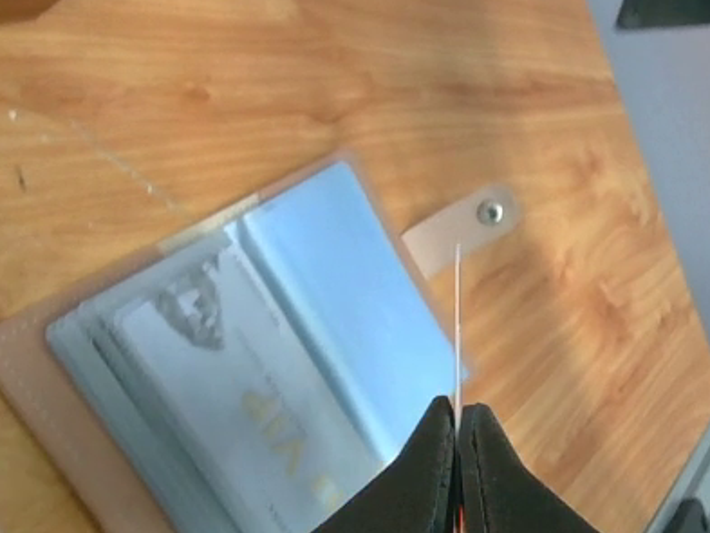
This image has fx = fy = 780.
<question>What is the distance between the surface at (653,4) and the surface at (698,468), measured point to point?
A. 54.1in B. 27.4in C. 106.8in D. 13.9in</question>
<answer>D</answer>
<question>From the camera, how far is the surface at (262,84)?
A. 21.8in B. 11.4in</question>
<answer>B</answer>
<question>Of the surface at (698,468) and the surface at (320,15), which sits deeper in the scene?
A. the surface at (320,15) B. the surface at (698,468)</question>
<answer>B</answer>
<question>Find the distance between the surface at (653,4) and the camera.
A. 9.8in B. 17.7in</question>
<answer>A</answer>
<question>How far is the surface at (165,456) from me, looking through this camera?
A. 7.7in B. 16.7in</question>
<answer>A</answer>
